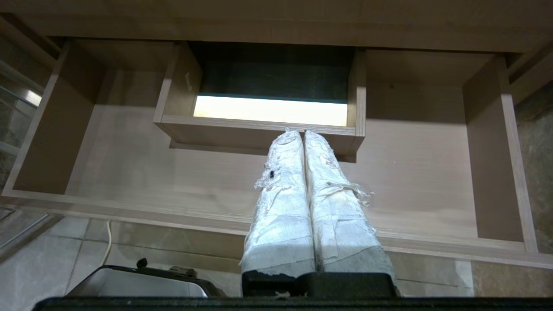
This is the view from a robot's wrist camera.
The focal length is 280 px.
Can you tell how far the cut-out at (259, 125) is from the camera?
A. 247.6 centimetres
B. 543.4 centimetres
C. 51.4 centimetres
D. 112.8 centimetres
C.
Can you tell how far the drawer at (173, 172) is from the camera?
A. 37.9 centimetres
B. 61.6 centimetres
B.
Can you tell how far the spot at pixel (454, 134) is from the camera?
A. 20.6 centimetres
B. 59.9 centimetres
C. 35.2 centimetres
B.
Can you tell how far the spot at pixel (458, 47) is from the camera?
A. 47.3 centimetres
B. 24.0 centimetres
A.
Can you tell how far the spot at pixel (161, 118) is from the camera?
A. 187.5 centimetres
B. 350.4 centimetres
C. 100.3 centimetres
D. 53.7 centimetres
D.
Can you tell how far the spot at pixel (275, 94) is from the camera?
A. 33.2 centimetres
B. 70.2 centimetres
B.
